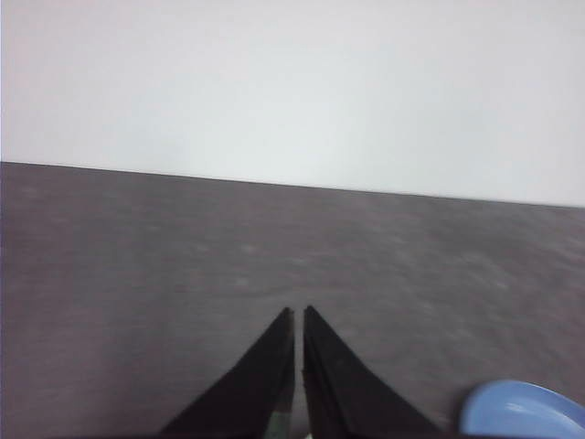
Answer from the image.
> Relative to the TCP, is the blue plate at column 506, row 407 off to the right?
yes
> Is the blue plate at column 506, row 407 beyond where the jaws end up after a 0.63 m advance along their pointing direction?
no
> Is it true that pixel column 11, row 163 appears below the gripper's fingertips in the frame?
No.
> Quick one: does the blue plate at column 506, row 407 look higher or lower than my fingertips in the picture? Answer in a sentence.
In the picture, the blue plate at column 506, row 407 appears lower than the fingertips.
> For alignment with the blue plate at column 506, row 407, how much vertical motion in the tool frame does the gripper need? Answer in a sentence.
Offset is 0.286 m down.
